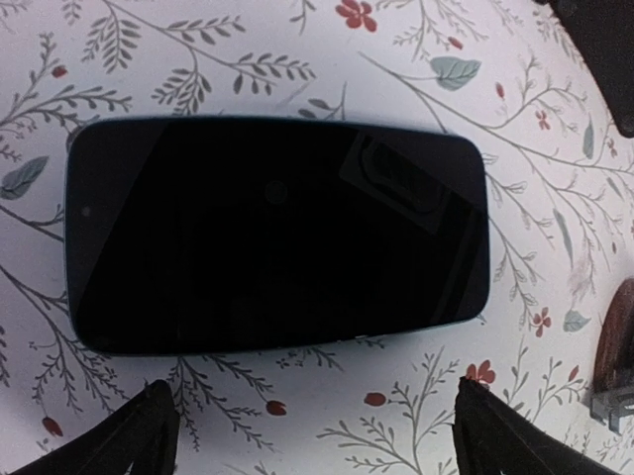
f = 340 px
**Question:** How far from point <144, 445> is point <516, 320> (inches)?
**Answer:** about 6.0 in

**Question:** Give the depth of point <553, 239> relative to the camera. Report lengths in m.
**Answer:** about 0.140 m

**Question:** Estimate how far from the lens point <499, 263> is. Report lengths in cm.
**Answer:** about 12.9 cm

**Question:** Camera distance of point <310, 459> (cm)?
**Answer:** about 10.5 cm

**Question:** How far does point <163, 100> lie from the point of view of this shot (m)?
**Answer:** about 0.100 m

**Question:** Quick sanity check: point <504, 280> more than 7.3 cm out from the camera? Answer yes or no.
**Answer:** yes

